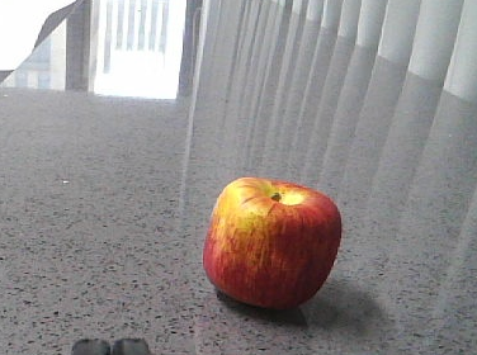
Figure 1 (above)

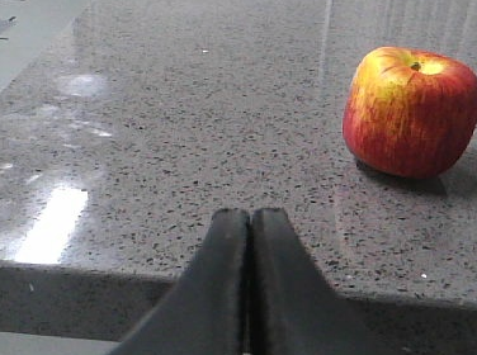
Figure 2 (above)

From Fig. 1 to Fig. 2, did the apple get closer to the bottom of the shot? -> No
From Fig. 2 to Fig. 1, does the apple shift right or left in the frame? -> Left
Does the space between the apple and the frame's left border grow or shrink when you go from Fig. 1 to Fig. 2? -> Grow
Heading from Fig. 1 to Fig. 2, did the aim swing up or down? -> Down
